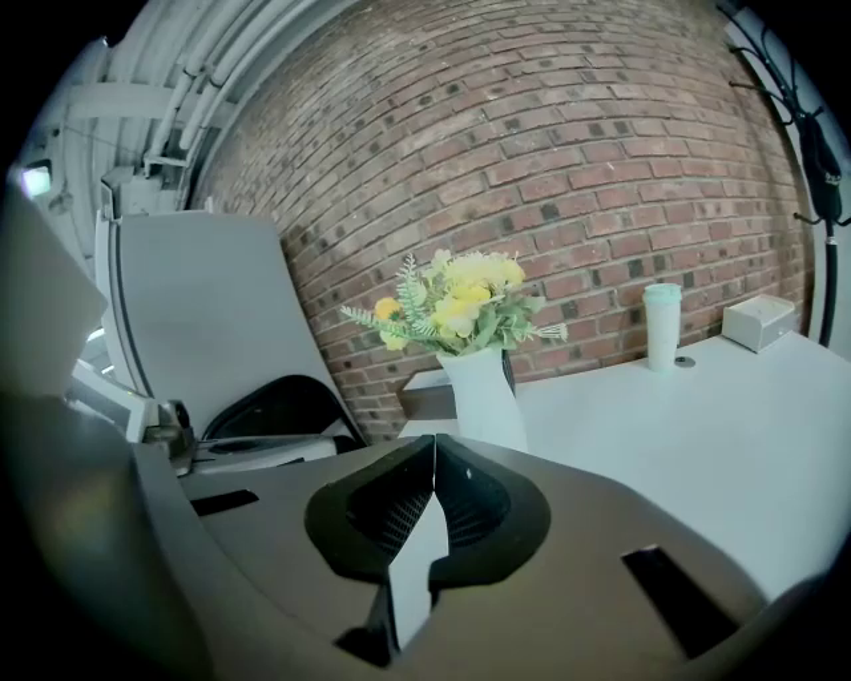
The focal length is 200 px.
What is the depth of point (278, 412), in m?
0.428
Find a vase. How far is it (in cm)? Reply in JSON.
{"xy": [486, 398], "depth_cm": 22.1}
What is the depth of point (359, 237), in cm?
52.7
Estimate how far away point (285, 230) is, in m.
0.603
